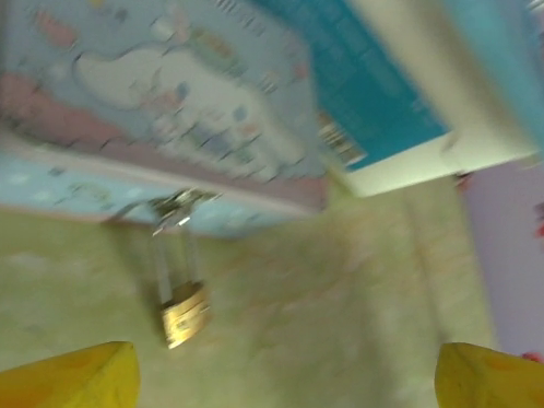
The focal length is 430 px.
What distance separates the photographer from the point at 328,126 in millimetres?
355

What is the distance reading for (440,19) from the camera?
247 mm

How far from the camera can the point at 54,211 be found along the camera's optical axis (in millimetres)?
211

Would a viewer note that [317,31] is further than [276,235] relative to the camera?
No

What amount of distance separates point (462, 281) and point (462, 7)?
0.408 metres

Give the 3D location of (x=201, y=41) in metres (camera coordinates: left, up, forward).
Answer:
(0.036, 0.083, 0.220)

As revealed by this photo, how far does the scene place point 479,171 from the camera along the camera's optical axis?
0.693 meters

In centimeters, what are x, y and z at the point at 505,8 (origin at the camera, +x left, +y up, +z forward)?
(-16.9, 14.2, 30.5)

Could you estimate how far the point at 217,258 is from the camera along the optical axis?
0.923 ft

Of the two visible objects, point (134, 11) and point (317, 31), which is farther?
point (317, 31)

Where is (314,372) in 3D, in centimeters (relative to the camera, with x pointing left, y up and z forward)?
(-3.1, -12.2, 31.0)

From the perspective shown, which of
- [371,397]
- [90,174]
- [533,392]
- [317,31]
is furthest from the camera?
[371,397]

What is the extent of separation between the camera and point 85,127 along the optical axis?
161mm

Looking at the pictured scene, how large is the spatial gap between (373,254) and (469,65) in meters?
0.206

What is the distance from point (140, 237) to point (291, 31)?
0.536 ft

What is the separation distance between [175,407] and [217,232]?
0.102 m

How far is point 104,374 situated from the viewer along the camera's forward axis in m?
0.078

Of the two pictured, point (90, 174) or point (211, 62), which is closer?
point (90, 174)

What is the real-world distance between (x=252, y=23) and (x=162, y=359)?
0.649 ft

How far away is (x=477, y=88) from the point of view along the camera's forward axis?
0.278 meters

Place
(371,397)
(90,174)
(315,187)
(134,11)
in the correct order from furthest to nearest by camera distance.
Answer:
(371,397) → (315,187) → (134,11) → (90,174)

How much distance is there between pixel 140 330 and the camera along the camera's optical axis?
0.752ft

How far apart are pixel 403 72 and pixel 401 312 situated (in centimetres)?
23.8
